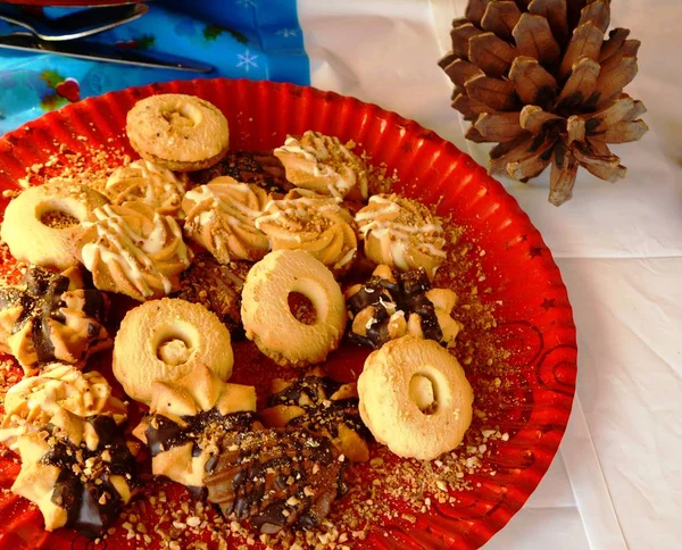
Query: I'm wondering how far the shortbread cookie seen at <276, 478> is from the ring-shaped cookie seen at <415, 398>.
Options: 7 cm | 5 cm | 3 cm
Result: 7 cm
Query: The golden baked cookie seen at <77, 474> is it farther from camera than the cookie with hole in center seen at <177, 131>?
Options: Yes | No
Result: No
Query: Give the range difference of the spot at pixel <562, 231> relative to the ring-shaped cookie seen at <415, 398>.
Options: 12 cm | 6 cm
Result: 12 cm
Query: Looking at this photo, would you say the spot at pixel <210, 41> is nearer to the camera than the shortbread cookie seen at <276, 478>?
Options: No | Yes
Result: No
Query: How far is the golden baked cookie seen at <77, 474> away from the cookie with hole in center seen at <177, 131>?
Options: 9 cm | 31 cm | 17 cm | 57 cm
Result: 17 cm
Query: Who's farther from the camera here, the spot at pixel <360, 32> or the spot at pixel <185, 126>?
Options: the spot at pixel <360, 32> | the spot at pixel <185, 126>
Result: the spot at pixel <360, 32>
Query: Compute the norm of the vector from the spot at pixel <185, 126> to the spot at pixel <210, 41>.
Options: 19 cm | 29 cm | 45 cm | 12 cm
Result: 12 cm
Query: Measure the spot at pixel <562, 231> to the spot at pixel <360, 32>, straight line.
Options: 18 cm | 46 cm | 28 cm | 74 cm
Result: 18 cm
